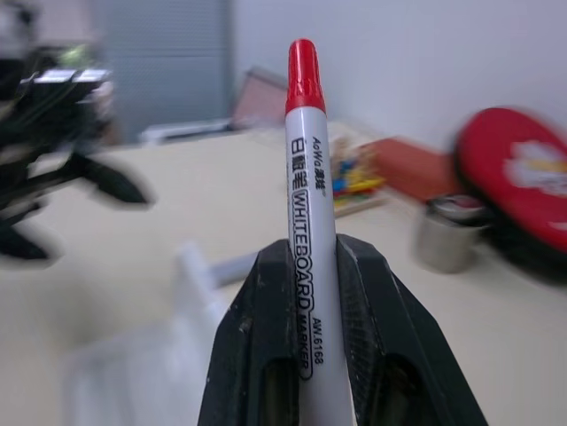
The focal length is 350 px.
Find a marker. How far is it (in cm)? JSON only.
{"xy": [325, 406], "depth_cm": 7.8}
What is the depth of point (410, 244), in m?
0.47
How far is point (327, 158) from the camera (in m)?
0.11
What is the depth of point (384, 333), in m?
0.06
